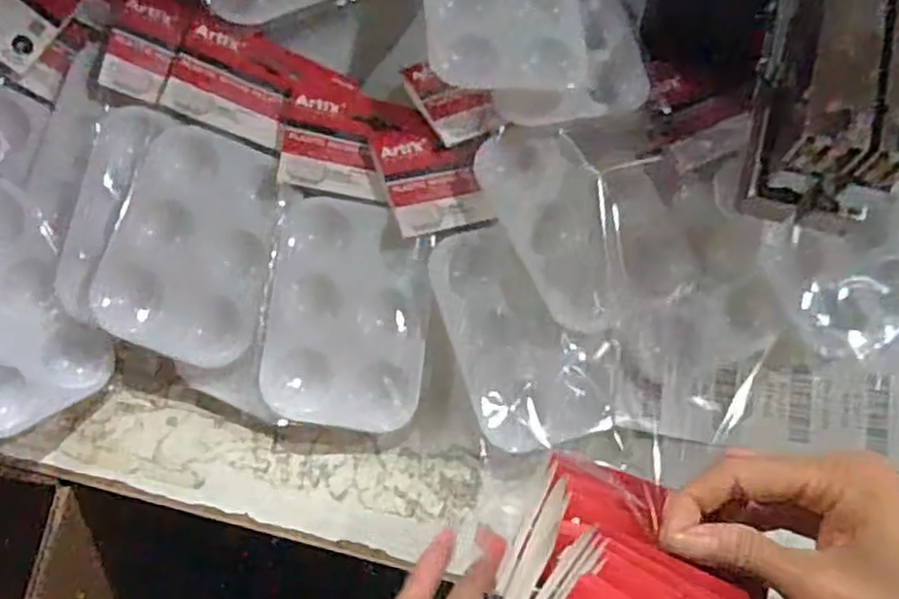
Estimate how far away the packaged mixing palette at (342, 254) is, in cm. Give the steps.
Edges: (349, 82), (315, 426)
True size ≈ 18.9 cm
Size in pixels = sqrt((349 - 315)^2 + (426 - 82)^2) = 346 px
Focal length ≈ 740 px
Distance from the camera = focal length * true size / size in pixels = 740 * 18.9 / 346 = 40.4 cm
